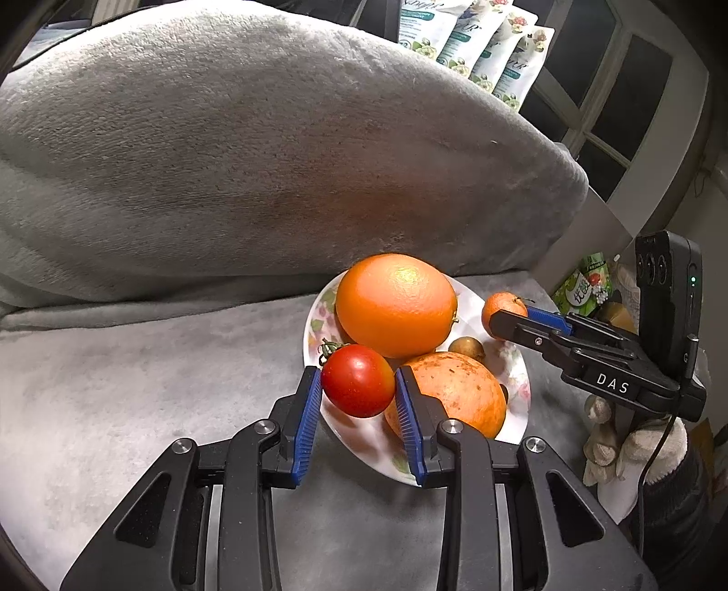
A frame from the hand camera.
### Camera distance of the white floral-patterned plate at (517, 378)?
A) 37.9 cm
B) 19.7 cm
B

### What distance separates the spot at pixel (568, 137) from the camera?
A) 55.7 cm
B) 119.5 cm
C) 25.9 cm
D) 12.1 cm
B

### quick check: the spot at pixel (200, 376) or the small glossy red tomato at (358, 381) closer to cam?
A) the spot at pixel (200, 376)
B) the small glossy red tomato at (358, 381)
B

